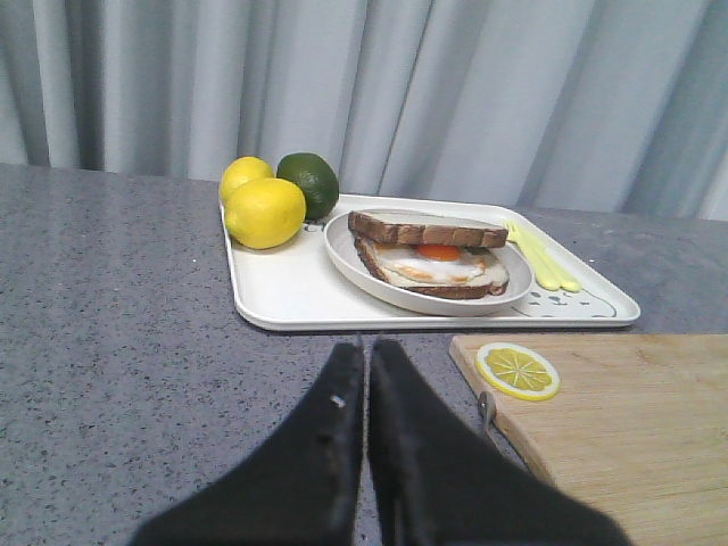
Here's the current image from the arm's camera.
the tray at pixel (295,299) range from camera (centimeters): 45.4
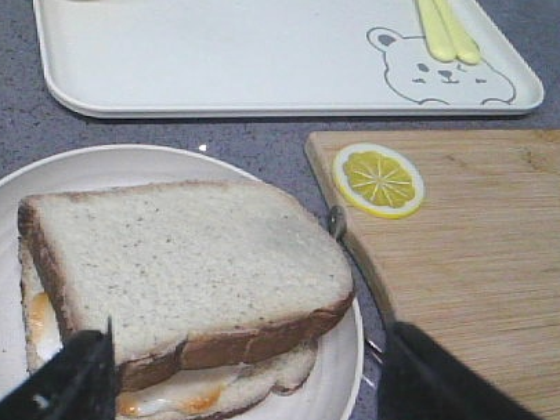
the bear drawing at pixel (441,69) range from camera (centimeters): 54.5
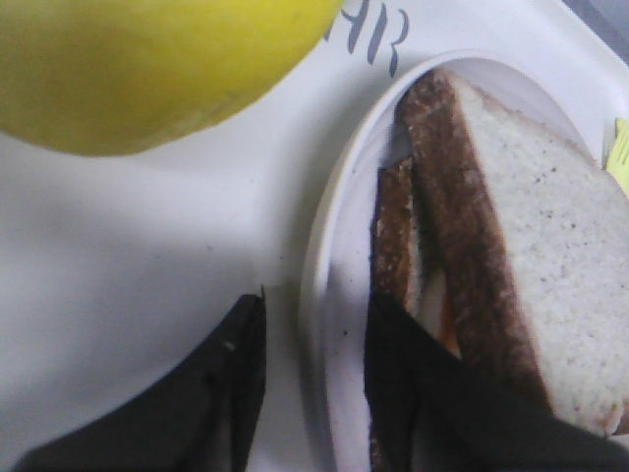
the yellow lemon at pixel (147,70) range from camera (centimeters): 7.5
